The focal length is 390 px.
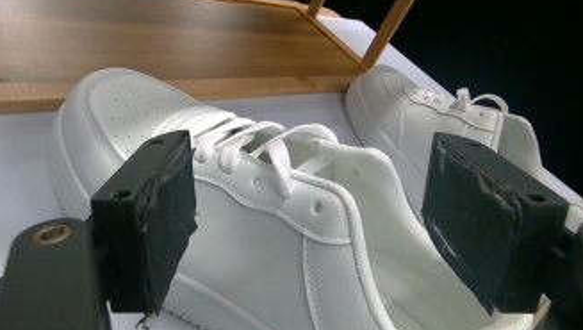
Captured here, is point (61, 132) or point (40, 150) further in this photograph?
point (40, 150)

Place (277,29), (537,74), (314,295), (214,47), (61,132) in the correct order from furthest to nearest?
(537,74), (277,29), (214,47), (61,132), (314,295)

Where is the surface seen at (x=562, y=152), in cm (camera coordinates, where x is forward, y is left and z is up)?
(113.9, -79.7, 3.7)

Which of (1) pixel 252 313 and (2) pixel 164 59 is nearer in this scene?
(1) pixel 252 313

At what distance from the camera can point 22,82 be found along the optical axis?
265 mm

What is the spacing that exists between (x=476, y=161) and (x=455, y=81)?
4.445 feet

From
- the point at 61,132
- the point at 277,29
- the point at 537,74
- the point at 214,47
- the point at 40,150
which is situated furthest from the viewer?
the point at 537,74

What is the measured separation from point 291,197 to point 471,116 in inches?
8.99

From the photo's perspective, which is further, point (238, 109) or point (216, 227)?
point (238, 109)

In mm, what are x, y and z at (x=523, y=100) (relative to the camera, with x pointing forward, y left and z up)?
(1182, -707, 196)

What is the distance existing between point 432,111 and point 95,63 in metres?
0.292

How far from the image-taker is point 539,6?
1.110 m

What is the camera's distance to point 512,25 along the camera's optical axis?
45.82 inches

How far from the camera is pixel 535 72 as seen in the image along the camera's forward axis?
3.755ft

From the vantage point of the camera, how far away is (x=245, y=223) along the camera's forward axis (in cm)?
17.2

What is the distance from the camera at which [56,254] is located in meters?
0.065

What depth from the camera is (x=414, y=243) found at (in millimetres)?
208

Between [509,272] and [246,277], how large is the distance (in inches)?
4.75

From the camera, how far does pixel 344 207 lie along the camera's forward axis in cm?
15.5

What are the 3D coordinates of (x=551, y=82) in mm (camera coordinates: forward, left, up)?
(1122, -755, 238)

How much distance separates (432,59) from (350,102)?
1059 millimetres

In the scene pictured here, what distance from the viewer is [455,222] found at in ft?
0.315

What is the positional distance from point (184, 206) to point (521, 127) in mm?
310
